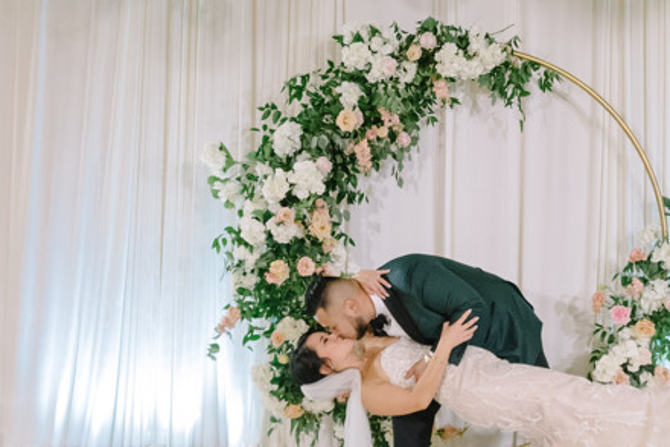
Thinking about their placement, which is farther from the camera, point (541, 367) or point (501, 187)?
point (501, 187)

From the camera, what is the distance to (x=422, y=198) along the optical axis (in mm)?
5297

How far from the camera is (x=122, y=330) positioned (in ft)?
17.5

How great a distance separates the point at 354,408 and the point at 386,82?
5.10ft

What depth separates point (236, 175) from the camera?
16.7ft

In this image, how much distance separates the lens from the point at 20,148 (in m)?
5.39

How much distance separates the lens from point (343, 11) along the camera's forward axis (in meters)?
5.36

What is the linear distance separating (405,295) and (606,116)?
4.53 feet

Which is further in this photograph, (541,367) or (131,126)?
(131,126)

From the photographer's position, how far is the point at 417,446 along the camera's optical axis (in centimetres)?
435

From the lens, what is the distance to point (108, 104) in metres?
5.40

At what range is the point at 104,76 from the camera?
540 cm

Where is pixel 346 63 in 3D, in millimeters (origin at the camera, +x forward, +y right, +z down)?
(5089, 49, -687)

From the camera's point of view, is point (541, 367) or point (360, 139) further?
point (360, 139)

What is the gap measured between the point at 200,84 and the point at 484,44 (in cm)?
129

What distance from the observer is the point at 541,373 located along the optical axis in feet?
13.0

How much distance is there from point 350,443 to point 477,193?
5.38 ft

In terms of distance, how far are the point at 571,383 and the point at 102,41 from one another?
8.91ft

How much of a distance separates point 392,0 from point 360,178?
82cm

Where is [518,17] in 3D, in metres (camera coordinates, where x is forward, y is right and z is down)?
(5.29, 0.83, -0.93)

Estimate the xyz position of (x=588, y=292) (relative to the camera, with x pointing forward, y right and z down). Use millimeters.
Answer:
(5167, 1108, 305)
